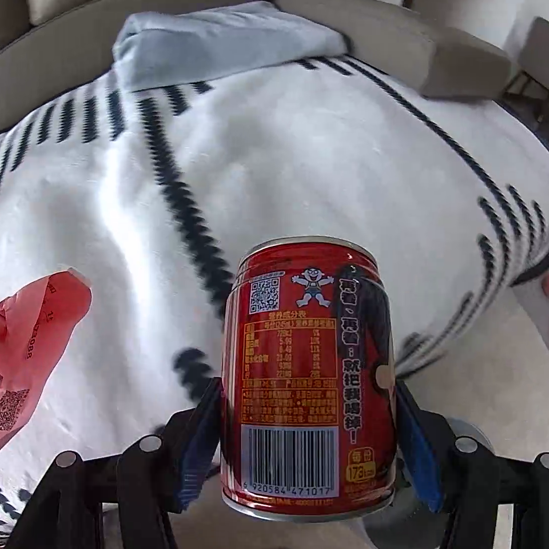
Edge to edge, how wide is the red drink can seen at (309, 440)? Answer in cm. 5.8
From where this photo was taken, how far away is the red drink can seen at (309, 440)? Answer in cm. 8.3
